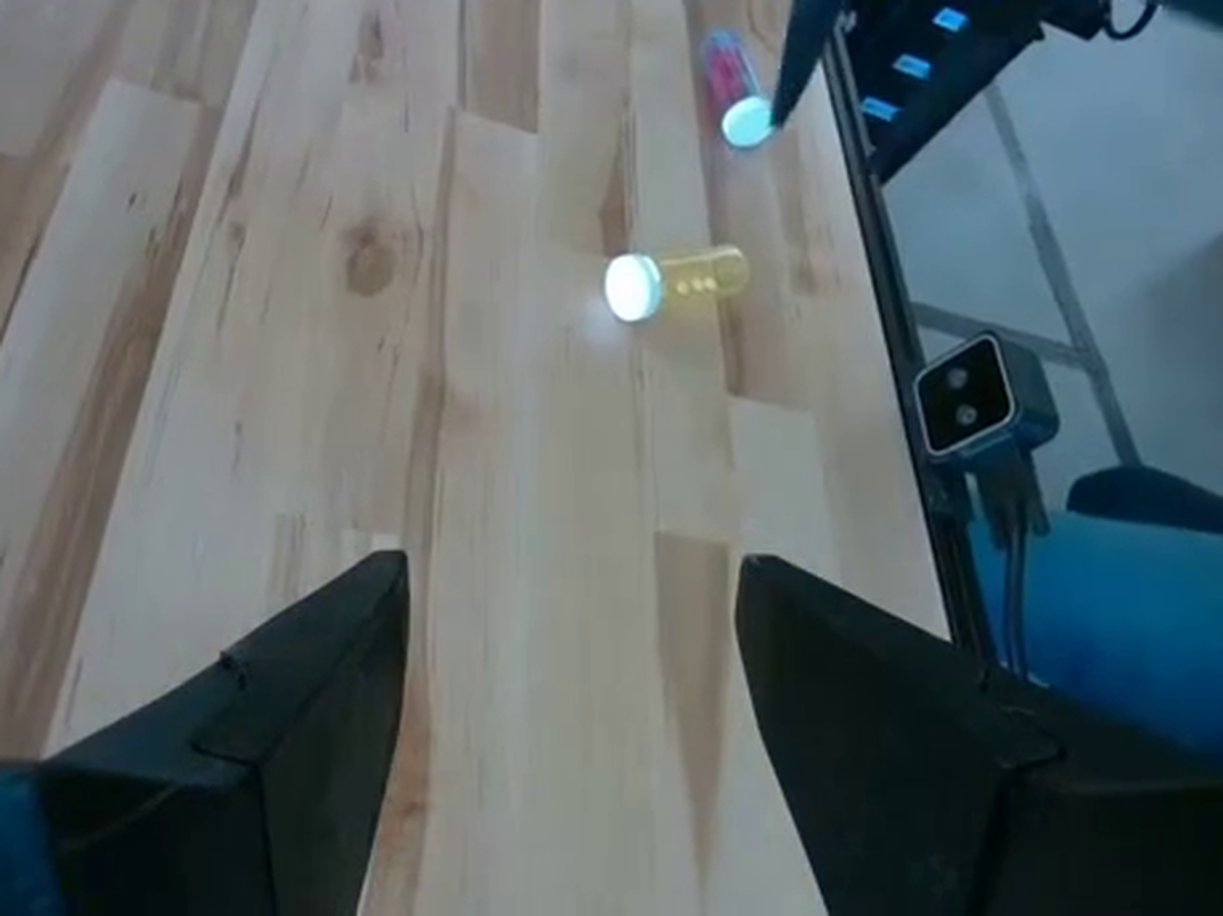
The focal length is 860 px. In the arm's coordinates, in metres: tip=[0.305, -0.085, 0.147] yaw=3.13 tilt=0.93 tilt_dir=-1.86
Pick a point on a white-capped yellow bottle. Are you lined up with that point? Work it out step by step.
White-capped yellow bottle: pixel (708, 271)
Going straight down, the gripper lands at: (353, 791)
Offset right in the image ≈ 0.135 m
Offset up in the image ≈ 0.223 m
Image right, in the arm's axes = (cos(yaw), sin(yaw)) = (cos(3.13), sin(3.13)) = (-1.000, 0.012)
Image up, in the arm's axes = (-sin(yaw), cos(yaw)) = (-0.012, -1.000)
Move = offset right · image right + offset up · image up = 0.135 · (-1.000, 0.012) + 0.223 · (-0.012, -1.000) = (-0.138, -0.221) m
New position = tip + move = (0.305, -0.085) + (-0.138, -0.221) = (0.167, -0.306) m
Distance to move = √((-0.138)² + (-0.221)²) = 0.261 m
Lined up (within 0.02 m)? 0.261 ≥ 0.02, so no
